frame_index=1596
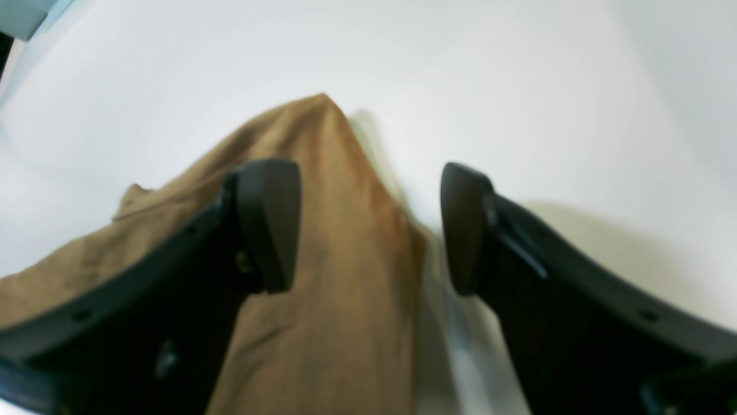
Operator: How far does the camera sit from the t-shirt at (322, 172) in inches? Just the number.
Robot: 6.8
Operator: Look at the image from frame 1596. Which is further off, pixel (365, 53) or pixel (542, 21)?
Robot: pixel (365, 53)
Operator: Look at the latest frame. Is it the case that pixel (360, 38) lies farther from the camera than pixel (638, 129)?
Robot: yep
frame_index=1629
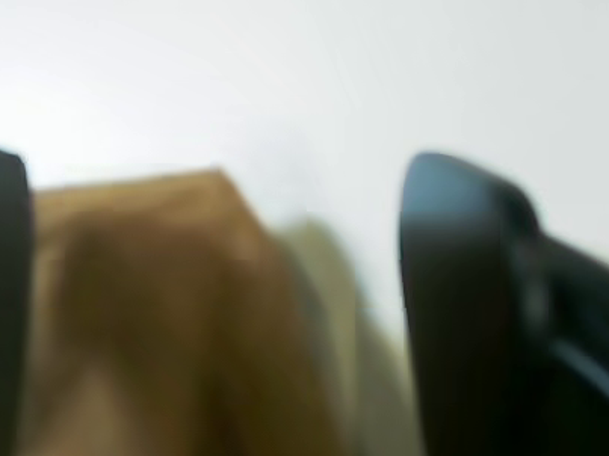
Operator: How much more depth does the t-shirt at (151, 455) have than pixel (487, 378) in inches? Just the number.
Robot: 2.0
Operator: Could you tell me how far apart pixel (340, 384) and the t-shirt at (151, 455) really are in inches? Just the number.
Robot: 1.4
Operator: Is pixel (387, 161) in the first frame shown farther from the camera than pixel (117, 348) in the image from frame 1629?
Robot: yep
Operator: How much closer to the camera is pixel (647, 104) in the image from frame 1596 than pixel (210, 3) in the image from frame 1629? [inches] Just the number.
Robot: 1.8
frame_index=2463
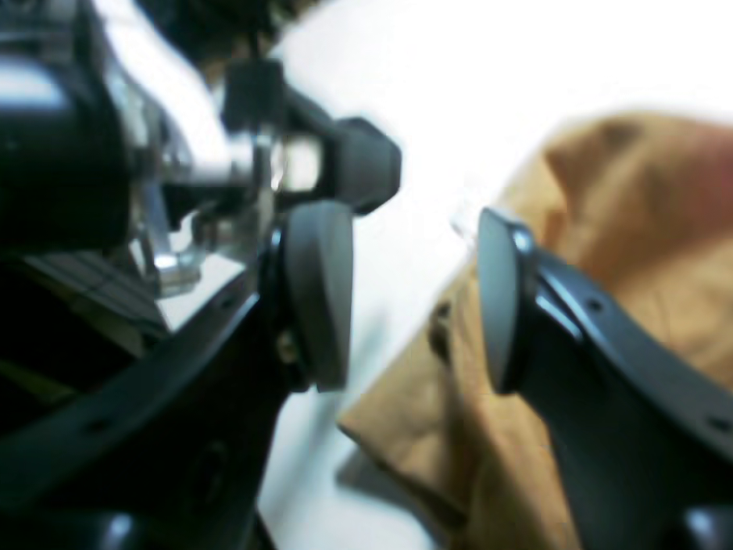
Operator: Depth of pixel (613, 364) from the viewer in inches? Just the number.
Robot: 2.4
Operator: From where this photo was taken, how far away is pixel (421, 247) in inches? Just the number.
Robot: 10.6
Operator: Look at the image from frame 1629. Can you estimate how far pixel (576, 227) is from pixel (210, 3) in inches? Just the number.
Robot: 3.3
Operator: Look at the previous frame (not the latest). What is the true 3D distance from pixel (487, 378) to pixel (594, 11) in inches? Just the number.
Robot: 3.6
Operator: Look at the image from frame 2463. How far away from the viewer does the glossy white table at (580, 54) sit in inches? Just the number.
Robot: 12.1
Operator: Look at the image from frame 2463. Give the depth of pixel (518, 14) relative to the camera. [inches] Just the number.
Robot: 14.4
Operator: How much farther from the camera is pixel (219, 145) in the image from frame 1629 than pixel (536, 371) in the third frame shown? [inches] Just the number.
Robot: 3.1
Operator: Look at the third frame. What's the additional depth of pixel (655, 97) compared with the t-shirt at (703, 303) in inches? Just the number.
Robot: 2.9
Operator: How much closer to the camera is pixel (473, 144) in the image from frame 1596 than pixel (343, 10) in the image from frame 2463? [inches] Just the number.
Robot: 13.9
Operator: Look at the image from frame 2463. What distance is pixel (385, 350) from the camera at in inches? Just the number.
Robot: 9.5
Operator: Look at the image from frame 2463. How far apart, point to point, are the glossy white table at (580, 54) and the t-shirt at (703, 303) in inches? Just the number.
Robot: 8.4
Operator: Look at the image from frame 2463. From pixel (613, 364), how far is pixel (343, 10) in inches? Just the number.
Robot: 21.5
